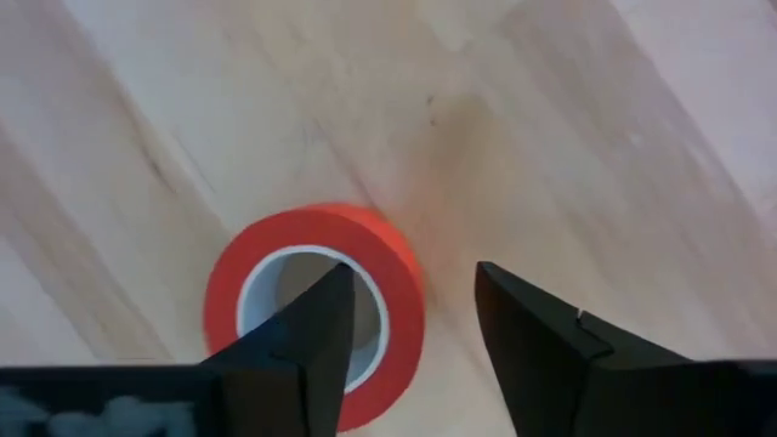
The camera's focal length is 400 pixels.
Query: How much should the hand move in the plane perpendicular to the gripper's axis to point right at the red tape roll at pixel (341, 231) in millimetres? No need to be exact. Reply in plain English.
Result: To point right at the red tape roll at pixel (341, 231), I need to shift 22 mm left and 17 mm up.
Query: What distance is the red tape roll at pixel (341, 231) from the camera at in millimetres? No need to be exact. Reply in plain English.
Result: The distance from the camera to the red tape roll at pixel (341, 231) is 100 mm.
